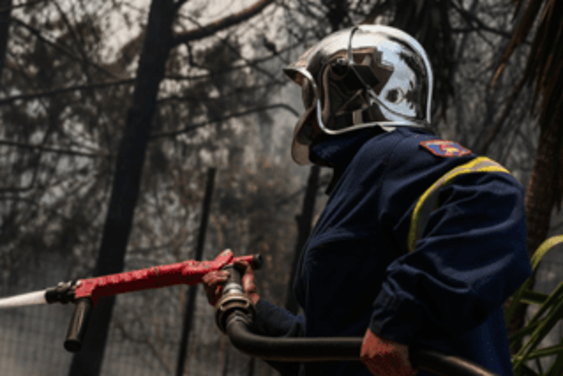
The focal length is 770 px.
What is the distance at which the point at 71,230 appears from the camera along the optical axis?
6.15m

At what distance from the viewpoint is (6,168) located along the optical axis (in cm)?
610

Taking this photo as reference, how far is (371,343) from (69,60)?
17.5ft

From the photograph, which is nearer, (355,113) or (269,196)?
(355,113)

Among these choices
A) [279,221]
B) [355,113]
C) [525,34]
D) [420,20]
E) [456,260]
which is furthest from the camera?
[279,221]

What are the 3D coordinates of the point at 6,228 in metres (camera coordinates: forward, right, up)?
(6.10, -2.06, -0.30)

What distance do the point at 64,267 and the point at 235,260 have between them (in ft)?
16.5

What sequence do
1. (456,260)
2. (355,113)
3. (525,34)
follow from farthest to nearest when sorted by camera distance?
(525,34) → (355,113) → (456,260)

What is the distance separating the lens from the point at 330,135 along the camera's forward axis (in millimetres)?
1324

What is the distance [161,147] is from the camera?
6166mm

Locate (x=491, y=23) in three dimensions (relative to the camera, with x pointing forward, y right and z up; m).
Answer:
(7.88, 2.22, 1.74)

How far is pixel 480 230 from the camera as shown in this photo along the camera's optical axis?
983 millimetres

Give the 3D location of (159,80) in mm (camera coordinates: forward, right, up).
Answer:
(5643, -866, 777)

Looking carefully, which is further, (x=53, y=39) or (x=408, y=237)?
(x=53, y=39)

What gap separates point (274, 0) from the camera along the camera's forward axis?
18.8 ft

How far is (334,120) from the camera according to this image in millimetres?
1329

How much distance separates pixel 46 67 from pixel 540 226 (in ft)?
15.1

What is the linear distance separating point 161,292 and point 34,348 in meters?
1.50

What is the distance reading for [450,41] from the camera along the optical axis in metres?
3.96

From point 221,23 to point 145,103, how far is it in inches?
31.8

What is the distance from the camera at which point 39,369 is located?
6.30 metres

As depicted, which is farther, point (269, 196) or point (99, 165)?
point (269, 196)

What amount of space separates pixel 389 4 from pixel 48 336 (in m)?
4.07
